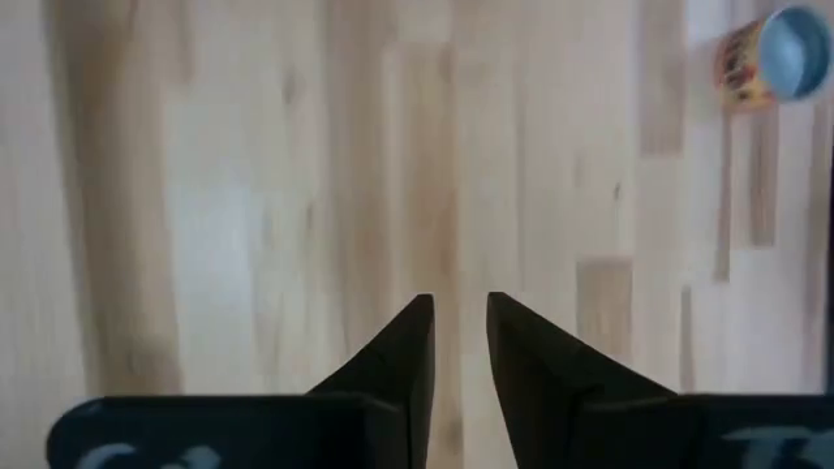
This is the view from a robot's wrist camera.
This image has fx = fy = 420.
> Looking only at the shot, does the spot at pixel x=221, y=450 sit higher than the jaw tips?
Nope.
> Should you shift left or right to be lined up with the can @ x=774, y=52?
Easy: right.
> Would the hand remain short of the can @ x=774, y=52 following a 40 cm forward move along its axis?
Nope.
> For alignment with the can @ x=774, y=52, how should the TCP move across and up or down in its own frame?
The gripper should go 23.3 cm to the right and 7.8 cm up.
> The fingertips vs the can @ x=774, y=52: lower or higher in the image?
The fingertips are lower in the image.
